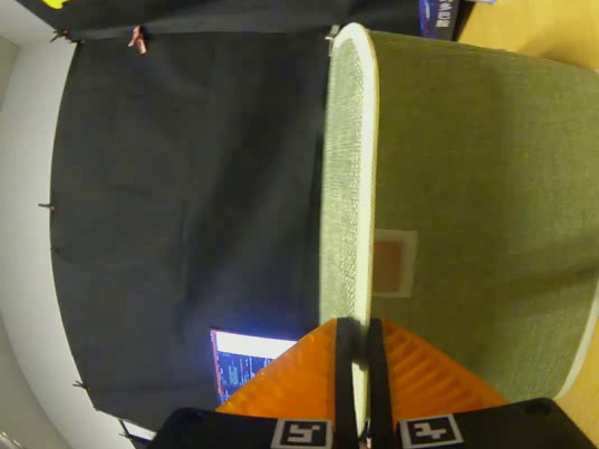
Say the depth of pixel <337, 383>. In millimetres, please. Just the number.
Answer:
104
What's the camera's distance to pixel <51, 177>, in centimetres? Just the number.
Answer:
120.3
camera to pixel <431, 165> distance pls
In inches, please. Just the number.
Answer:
6.3
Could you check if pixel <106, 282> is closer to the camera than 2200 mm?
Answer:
yes
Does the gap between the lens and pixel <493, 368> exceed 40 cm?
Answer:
no
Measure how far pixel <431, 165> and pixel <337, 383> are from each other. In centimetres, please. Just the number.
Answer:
11.7
